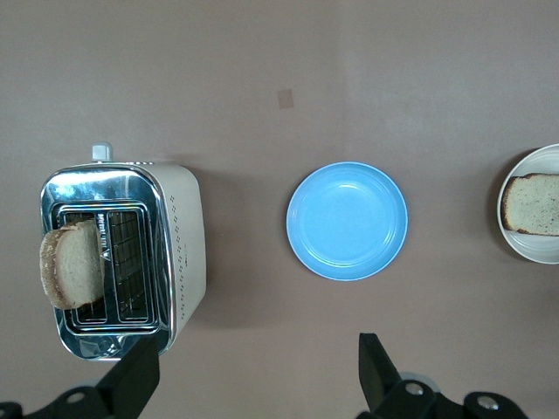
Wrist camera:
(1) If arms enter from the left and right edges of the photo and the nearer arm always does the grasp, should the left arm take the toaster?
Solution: Yes.
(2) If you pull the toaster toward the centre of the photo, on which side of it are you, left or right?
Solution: Right.
